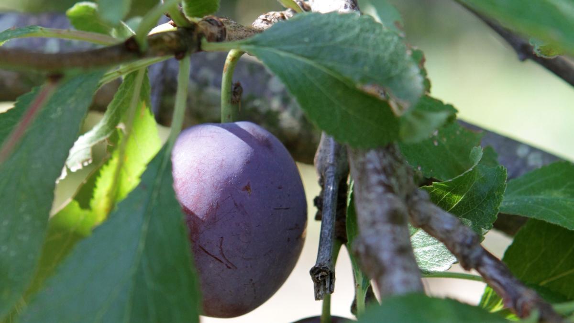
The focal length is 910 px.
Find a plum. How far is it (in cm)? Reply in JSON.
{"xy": [238, 212], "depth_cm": 20.1}
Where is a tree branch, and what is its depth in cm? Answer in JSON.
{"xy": [329, 209], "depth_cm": 21.7}
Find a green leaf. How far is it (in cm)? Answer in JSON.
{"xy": [100, 185], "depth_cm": 22.6}
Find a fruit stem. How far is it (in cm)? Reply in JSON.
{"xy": [230, 88], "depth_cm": 22.6}
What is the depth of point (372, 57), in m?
0.168
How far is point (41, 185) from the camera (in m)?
0.178
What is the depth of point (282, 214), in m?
0.207
